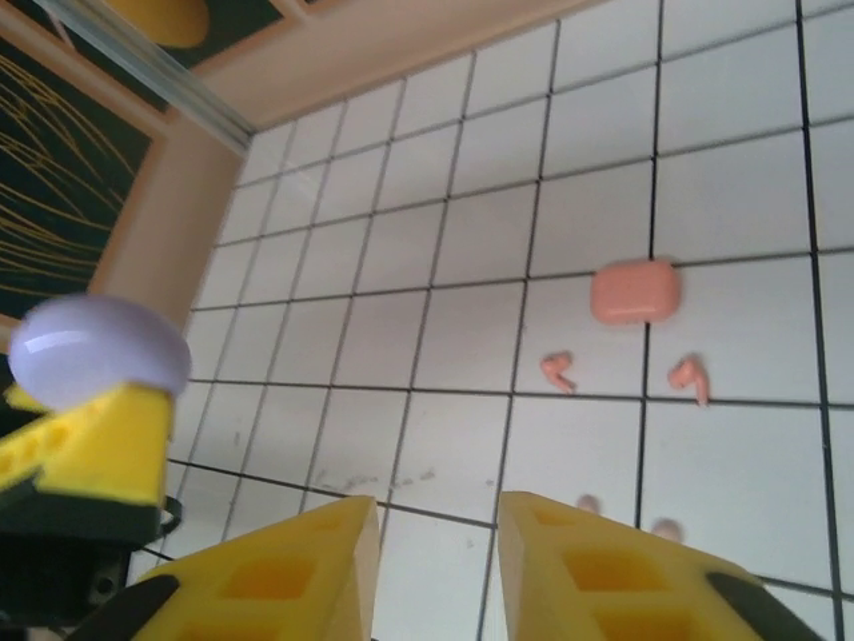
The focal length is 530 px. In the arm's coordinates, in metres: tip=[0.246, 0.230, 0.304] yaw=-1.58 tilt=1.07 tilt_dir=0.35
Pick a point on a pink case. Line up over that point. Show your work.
Pink case: pixel (638, 290)
Spot straight below the gripper: (706, 583)
Gap right in the image ≈ 0.005 m, after correcting for the viewing angle (in raw pixels, the point is left of the landing spot)
Gap up in the image ≈ 0.185 m
Image right, in the arm's axes = (cos(yaw), sin(yaw)) = (cos(-1.58), sin(-1.58)) = (-0.009, -1.000)
Image up, in the arm's axes = (-sin(yaw), cos(yaw)) = (1.000, -0.009)
Move = gap right × image right + gap up × image up = 0.005 × (-0.009, -1.000) + 0.185 × (1.000, -0.009) = (0.185, -0.007) m
Target = tip + move = (0.246, 0.230) + (0.185, -0.007) = (0.431, 0.223) m
Distance to move = √(0.185² + (-0.007)²) = 0.185 m
Already lined up (within 0.02 m)? 0.185 ≥ 0.02, so no
